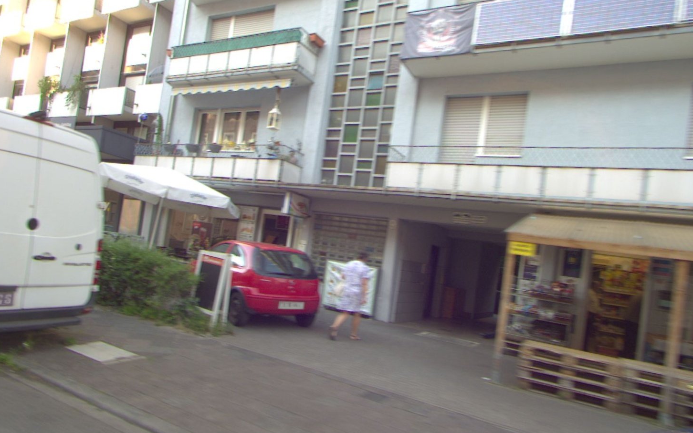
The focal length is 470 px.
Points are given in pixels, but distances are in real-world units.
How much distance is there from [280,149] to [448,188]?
204 inches

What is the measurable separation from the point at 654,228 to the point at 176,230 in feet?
44.3

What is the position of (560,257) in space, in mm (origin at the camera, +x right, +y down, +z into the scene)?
(4240, 784, 9530)

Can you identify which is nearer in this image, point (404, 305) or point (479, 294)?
point (404, 305)

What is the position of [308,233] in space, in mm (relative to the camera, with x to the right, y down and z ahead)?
(-1013, 429, 12250)

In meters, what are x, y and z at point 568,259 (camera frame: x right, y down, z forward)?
(4.37, 0.83, 9.49)

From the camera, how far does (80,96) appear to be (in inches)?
1023

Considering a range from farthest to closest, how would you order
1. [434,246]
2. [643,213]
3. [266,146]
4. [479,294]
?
[479,294] → [434,246] → [266,146] → [643,213]

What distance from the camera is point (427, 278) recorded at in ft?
42.9

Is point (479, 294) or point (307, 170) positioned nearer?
point (307, 170)

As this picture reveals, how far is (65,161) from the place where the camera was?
5366 millimetres

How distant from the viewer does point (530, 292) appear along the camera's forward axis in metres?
8.99

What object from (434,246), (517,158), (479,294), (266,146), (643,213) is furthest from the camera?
(479,294)

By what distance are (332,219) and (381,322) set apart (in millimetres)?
2809

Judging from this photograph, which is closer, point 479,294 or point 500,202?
point 500,202

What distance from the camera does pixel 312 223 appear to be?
12278 mm

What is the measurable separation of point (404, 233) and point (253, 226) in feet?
14.5

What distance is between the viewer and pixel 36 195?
5.06 m

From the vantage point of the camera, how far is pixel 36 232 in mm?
5062

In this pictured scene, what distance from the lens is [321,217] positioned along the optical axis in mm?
12617

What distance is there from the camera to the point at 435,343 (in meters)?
9.10

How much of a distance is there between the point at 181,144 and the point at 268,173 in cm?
460

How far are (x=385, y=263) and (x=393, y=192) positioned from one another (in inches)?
77.1
